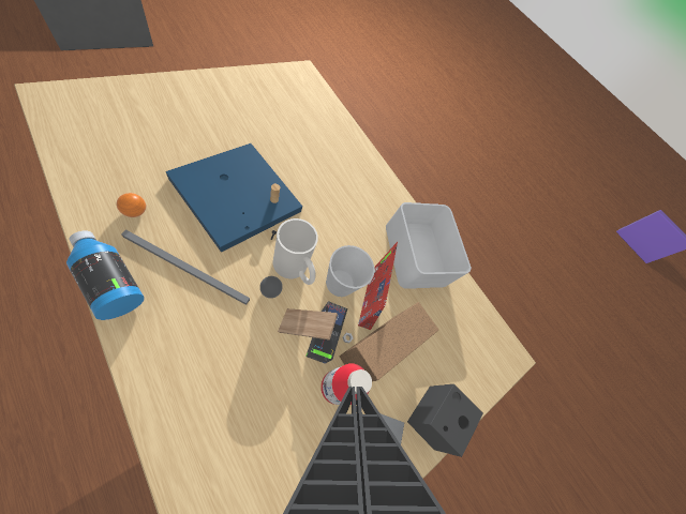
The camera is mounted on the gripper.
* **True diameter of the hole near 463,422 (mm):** 19
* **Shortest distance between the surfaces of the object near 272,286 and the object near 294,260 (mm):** 15
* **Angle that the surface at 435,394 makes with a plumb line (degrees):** 0
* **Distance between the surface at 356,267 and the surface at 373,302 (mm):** 88
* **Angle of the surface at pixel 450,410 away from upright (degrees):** 90
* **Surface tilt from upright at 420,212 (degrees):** 0
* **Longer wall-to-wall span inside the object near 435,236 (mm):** 159
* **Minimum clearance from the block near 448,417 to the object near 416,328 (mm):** 83
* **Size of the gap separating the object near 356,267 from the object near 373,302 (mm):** 14
